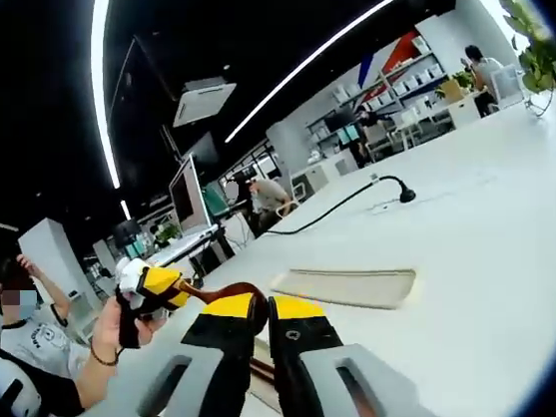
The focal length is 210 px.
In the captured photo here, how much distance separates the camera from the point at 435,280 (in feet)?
0.524

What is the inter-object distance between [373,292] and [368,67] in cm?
521.1

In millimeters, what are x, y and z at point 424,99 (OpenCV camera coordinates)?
(1897, -1345, 1928)

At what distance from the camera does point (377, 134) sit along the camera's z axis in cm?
379.5

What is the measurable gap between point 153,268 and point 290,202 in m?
2.218

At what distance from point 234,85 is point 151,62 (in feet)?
9.346

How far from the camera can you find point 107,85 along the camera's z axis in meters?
1.604

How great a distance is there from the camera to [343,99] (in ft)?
14.314

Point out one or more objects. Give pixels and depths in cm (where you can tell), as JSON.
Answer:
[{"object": "wooden spoon", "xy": [231, 291]}, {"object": "case", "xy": [266, 372], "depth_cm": 16.3}]

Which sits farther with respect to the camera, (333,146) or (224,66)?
(333,146)

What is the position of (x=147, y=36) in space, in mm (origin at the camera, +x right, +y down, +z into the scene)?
(-1387, -1875, 1371)

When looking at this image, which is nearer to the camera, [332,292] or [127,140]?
[332,292]

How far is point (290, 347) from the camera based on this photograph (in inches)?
2.47

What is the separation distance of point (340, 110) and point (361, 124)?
32.34 inches

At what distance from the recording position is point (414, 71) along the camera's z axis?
2968 millimetres

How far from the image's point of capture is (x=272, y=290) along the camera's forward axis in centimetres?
33.7

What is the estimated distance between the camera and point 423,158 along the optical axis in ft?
1.795

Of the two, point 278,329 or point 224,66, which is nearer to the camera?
point 278,329
